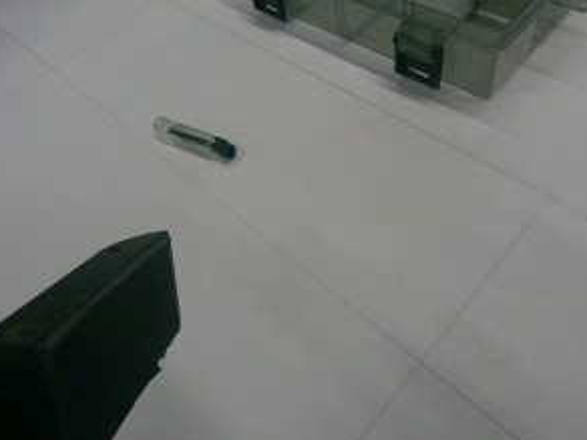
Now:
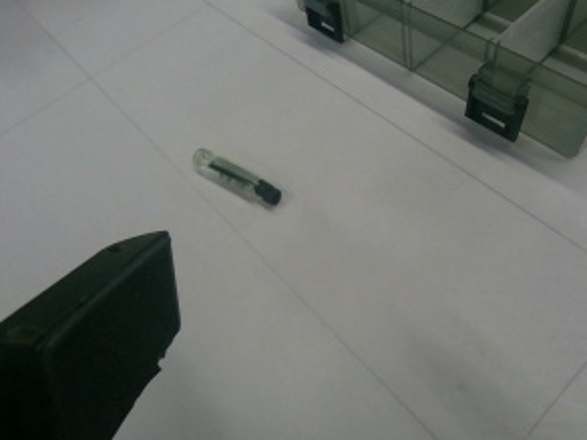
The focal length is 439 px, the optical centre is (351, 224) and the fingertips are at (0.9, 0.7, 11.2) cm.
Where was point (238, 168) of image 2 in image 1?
[194, 130]
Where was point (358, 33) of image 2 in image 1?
[301, 12]
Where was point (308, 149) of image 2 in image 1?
[259, 111]
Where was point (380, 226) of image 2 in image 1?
[327, 167]
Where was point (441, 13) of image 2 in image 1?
out of view
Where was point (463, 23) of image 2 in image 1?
out of view
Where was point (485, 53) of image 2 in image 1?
[404, 11]
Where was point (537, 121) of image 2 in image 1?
[455, 69]
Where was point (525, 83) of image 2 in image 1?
[439, 33]
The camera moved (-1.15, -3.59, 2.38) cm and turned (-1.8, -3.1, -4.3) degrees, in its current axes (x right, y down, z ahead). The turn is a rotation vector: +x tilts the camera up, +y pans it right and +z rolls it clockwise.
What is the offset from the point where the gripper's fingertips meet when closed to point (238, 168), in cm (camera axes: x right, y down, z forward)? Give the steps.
Match in image 1: (194, 130)
Lens distortion: small
Corrected for the turn = (194, 130) rotated by (1.8, 3.1, 4.3) degrees = (227, 107)
Shift in y = 107 - 168 = -61 px
Pixels from centre = 107 - 224 = -117 px
Depth = (focal length * move down - pixels from centre * move ahead) / shift = (439 * (-3.59) - (-117) * 2.38) / (-61) = (-1576.01 - (-278.46)) / (-61) = -1297.55 / (-61) = 21.3 cm
Right of the camera = (x - centre x) * depth / focal length = (238 - 351) * 21.3 / 439 = -5.5 cm
Down from the camera = (y - centre y) * depth / focal length = (168 - 224) * 21.3 / 439 = -2.7 cm
From the fingertips = (right, down, depth) - fingertips = (-5.5, -2.7, 21.3) - (0.9, 0.7, 11.2) = (-6.4, -3.4, 10.1) cm
Between the fingers? no
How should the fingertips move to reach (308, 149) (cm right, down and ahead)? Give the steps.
Match in image 1: (259, 111)
Lens distortion: small
Corrected for the turn = (259, 111) rotated by (1.8, 3.1, 4.3) degrees = (292, 92)
Shift in y = 92 - 149 = -57 px
Pixels from centre = 92 - 224 = -132 px
Depth = (focal length * move down - pixels from centre * move ahead) / shift = (439 * (-3.59) - (-132) * 2.38) / (-57) = (-1576.01 - (-314.16)) / (-57) = -1261.85 / (-57) = 22.1 cm
Right of the camera = (x - centre x) * depth / focal length = (308 - 351) * 22.1 / 439 = -2.2 cm
Down from the camera = (y - centre y) * depth / focal length = (149 - 224) * 22.1 / 439 = -3.8 cm
From the fingertips = (right, down, depth) - fingertips = (-2.2, -3.8, 22.1) - (0.9, 0.7, 11.2) = (-3.1, -4.5, 10.9) cm
Between the fingers? no
